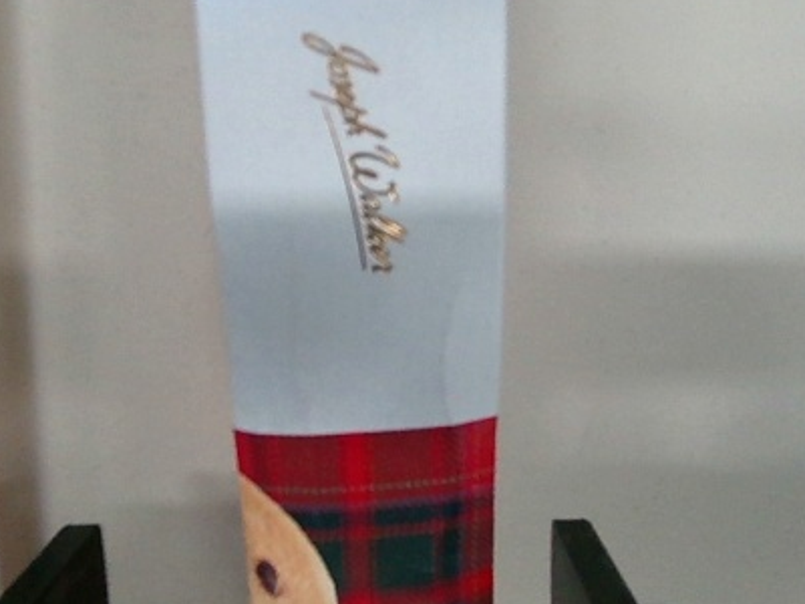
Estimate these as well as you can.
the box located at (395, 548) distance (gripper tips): 3.9 cm.
